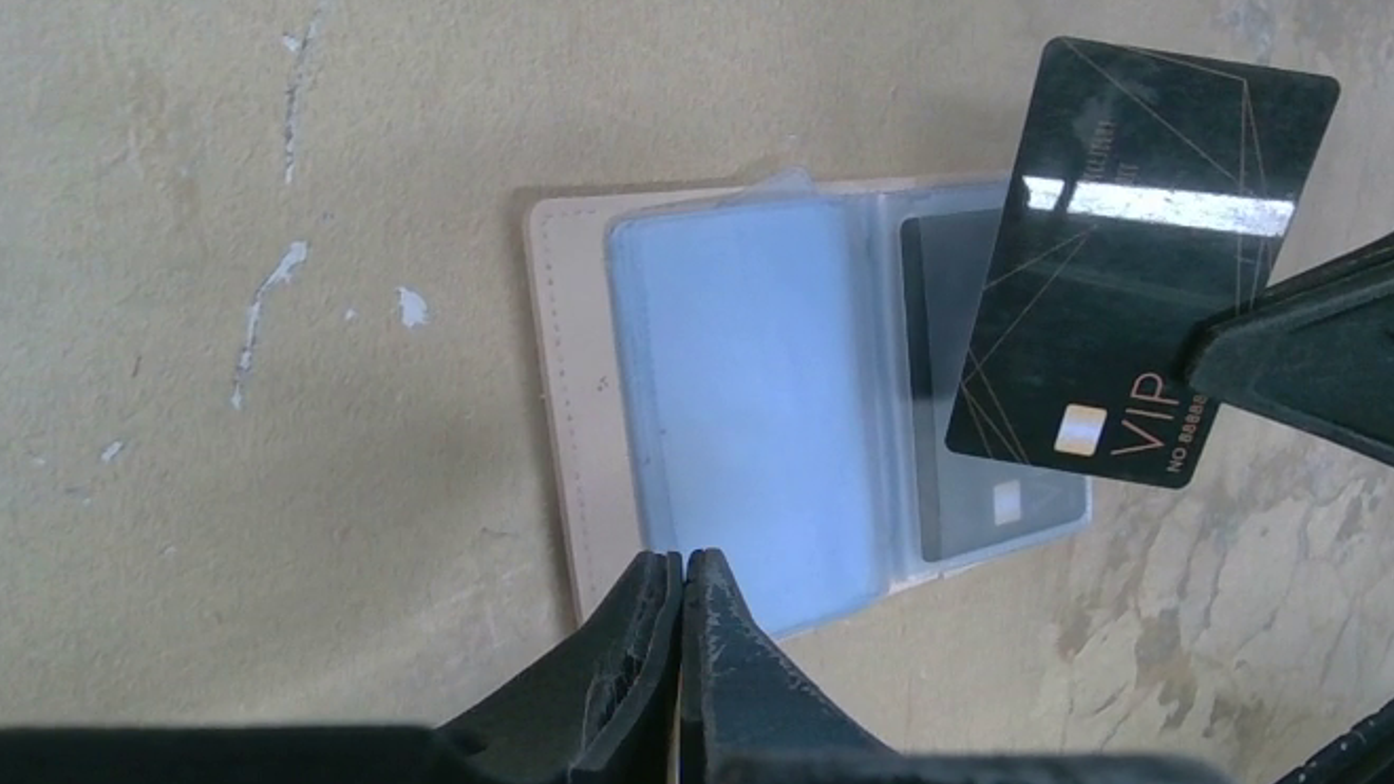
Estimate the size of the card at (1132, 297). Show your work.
Physical span ~ 8.2 cm
Edges: (1087, 472), (1194, 57)
Span in the image = sqrt((1194 - 1087)**2 + (472 - 57)**2) = 429 px
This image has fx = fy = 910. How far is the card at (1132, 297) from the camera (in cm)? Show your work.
Distance = focal length * physical span / span in the image = 910 * 8.2 / 429 = 17.4 cm
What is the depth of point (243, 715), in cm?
15.9
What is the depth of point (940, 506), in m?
0.225
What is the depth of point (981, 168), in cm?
23.6
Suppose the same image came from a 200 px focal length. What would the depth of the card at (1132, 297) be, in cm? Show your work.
Distance = focal length * physical span / span in the image = 200 * 8.2 / 429 = 3.8 cm
